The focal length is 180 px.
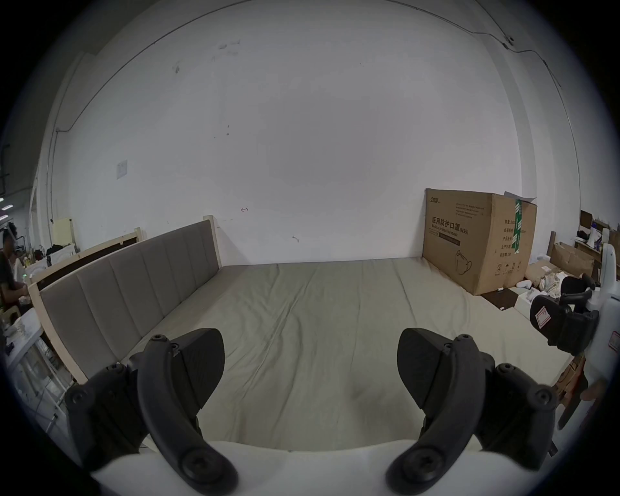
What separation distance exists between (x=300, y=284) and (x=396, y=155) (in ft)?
3.35

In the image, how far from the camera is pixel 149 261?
594mm

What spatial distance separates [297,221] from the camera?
1189 millimetres

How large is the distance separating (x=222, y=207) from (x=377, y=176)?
1.06m

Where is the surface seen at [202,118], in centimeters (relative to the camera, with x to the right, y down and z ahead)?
(-78.5, -95.8, 96.8)

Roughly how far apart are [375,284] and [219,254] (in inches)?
42.54

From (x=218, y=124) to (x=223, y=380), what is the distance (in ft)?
4.71

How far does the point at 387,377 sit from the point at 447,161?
4.619 ft

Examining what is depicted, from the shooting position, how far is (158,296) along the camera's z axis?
0.62 m

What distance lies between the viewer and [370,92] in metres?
0.90

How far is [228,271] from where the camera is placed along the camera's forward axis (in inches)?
45.97

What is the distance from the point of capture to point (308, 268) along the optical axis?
114.8 centimetres

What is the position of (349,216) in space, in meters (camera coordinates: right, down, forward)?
(0.254, -0.211, 1.169)

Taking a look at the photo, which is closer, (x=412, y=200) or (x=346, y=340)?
(x=346, y=340)

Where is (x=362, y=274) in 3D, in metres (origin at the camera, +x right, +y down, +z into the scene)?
(0.296, 0.146, 1.002)

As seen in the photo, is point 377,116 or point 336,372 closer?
point 336,372

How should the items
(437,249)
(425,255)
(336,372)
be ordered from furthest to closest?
(425,255), (437,249), (336,372)

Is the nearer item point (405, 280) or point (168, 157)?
point (405, 280)

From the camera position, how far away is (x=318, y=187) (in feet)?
3.69

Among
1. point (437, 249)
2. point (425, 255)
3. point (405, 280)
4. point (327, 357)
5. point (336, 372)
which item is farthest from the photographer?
point (425, 255)

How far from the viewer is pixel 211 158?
106.5 cm

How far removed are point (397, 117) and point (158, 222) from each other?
2015 millimetres

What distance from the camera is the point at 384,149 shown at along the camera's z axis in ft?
3.38
